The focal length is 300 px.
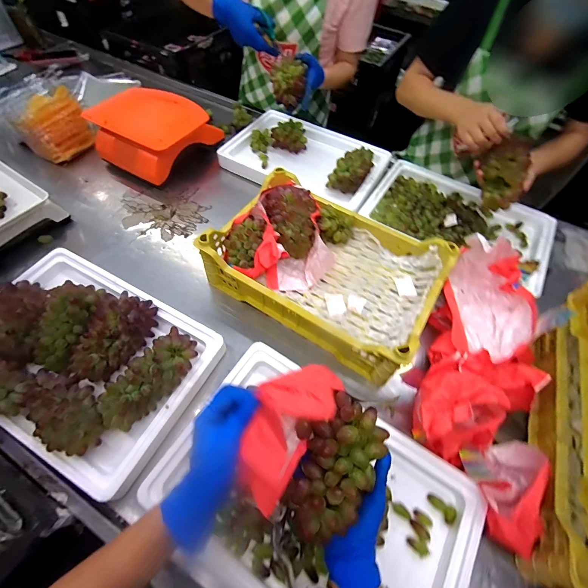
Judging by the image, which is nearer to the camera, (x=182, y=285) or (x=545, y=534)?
(x=545, y=534)

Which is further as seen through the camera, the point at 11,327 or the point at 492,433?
the point at 11,327

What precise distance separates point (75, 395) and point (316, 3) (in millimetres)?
1043

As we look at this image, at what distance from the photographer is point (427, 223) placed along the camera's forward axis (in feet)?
2.55

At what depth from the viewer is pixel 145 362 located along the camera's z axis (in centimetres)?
49.8

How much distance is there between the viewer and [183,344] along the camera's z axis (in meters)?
0.52

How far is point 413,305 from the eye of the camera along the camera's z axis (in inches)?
24.75

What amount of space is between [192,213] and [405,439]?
0.71 meters

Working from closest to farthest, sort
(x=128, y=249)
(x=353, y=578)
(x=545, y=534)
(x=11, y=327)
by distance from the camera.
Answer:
(x=353, y=578), (x=545, y=534), (x=11, y=327), (x=128, y=249)

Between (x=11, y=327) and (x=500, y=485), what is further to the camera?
(x=11, y=327)

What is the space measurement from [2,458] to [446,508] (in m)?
0.70

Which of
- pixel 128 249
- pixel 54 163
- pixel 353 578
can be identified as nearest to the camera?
pixel 353 578

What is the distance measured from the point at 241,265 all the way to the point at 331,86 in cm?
74.1

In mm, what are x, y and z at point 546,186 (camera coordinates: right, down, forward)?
(1690, -718, 2022)

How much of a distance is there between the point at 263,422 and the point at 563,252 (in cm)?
93.1

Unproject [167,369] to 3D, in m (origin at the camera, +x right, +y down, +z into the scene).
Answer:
(-0.211, 0.126, 0.505)

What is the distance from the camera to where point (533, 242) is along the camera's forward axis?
78.6 centimetres

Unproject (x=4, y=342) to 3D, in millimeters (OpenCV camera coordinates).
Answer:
(-492, 83, 513)

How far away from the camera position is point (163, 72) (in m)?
1.17

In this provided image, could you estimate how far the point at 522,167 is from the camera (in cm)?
64.2

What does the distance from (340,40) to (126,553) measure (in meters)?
1.18

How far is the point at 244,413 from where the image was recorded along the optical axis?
318 millimetres

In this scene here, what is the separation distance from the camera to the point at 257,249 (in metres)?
0.61
